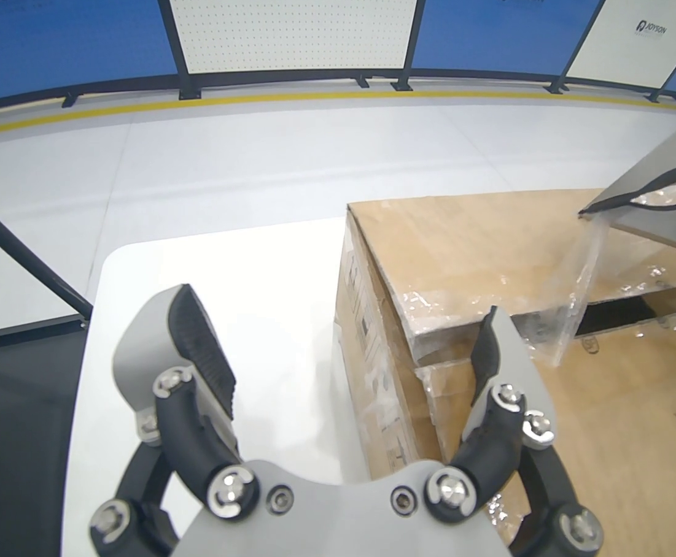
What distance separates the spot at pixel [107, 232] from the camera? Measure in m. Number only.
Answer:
1.200
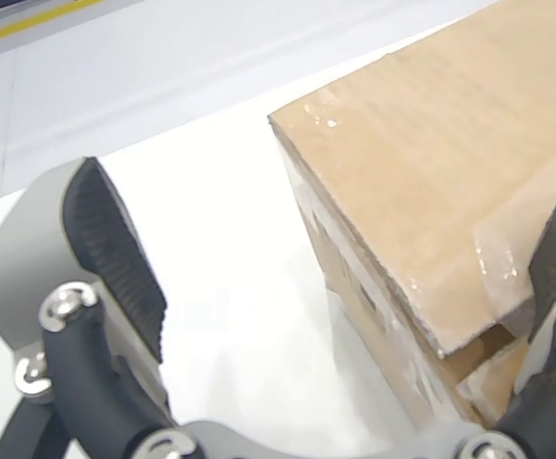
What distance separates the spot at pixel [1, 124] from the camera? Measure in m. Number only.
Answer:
1.598
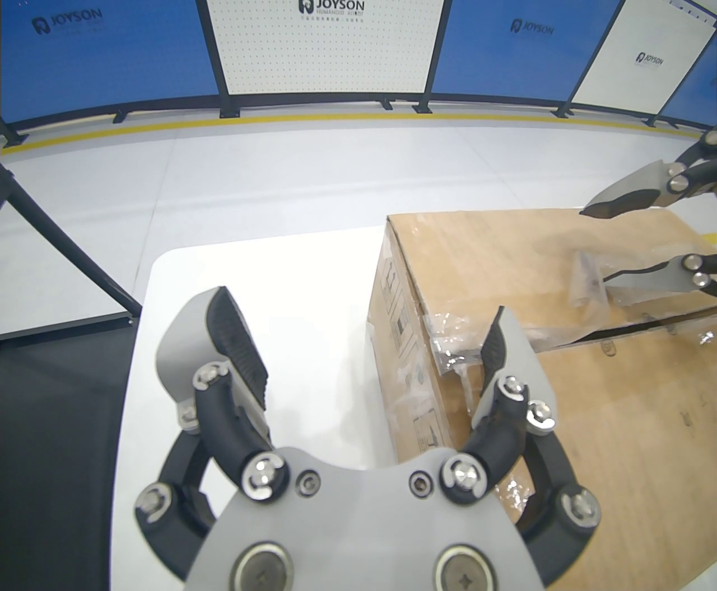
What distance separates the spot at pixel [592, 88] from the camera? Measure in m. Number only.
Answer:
2.259
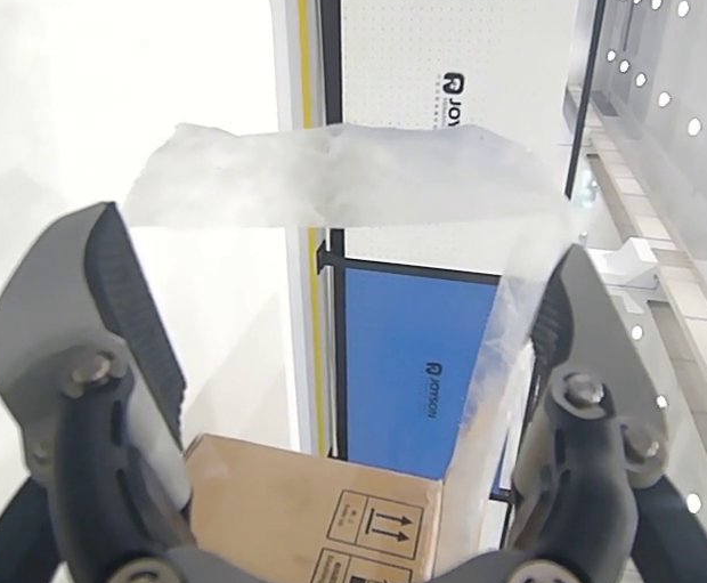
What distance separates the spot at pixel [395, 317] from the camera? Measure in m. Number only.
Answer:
2.870
